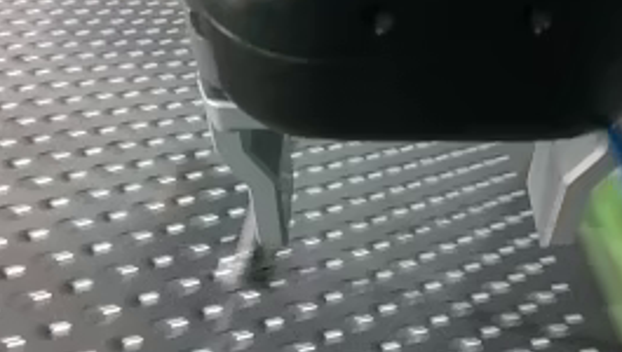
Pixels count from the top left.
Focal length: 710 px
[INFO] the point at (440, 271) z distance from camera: 28 centimeters
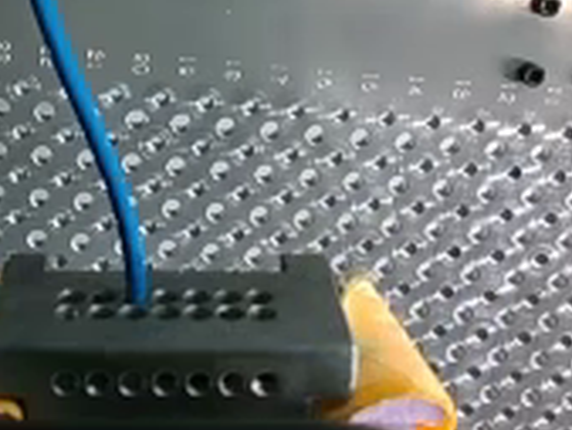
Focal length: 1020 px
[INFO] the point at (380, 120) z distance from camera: 46 centimeters
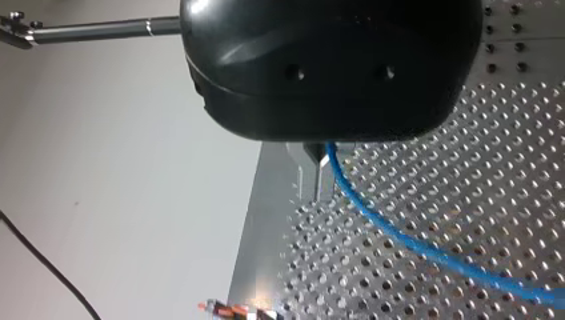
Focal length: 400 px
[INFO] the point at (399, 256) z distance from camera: 39 centimeters
